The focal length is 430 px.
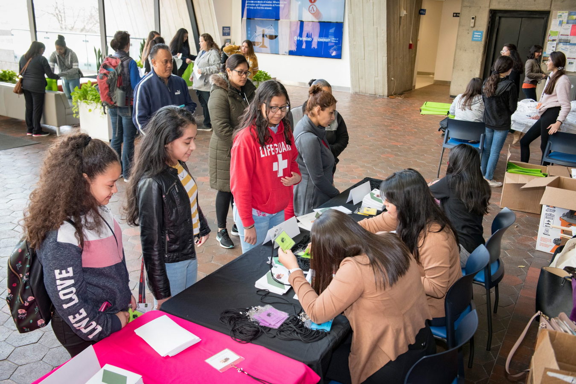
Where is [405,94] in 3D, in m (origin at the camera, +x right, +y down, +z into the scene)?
(3.69, -3.03, 13.38)

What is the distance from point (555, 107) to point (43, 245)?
6222 millimetres

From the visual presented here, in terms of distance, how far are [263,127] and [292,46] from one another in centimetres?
1175

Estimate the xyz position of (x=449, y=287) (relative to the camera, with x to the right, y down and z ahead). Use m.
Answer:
(0.83, 0.49, 2.20)

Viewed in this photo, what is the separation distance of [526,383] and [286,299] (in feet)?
3.97

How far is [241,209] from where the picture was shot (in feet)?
8.73

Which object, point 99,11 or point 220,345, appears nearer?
point 220,345

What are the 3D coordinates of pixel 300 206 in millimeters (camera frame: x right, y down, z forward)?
(105, 120, 3582)

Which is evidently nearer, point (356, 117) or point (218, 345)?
point (218, 345)

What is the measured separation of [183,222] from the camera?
217 centimetres

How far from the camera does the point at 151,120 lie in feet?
7.15

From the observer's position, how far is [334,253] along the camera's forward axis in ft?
5.97

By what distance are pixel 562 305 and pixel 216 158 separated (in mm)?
2713

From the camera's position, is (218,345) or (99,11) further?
(99,11)

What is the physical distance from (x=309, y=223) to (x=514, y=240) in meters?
2.68

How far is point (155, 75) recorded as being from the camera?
4148mm

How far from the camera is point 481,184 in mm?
2926

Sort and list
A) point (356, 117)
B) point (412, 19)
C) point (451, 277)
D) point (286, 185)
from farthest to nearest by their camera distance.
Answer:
point (412, 19) > point (356, 117) > point (286, 185) > point (451, 277)

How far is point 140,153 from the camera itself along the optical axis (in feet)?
7.00

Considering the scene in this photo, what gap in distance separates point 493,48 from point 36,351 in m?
12.8

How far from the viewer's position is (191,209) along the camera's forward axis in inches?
90.3

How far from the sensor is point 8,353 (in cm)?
264

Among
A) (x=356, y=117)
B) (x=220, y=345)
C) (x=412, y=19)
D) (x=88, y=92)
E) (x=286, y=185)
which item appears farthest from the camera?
(x=412, y=19)
